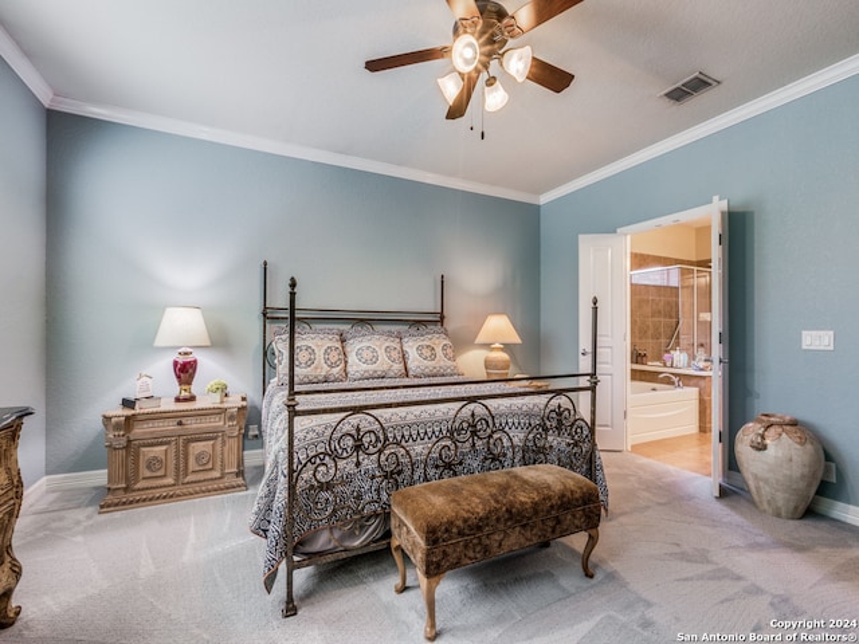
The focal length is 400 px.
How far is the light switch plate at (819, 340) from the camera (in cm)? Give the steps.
Edge pixels: (801, 341), (834, 341)
True size ≈ 22.0 cm
Size in the image = 834 - 801 = 33 px
Distance from the camera = focal length × true size / size in the image = 400 × 22.0 / 33 = 266.7 cm
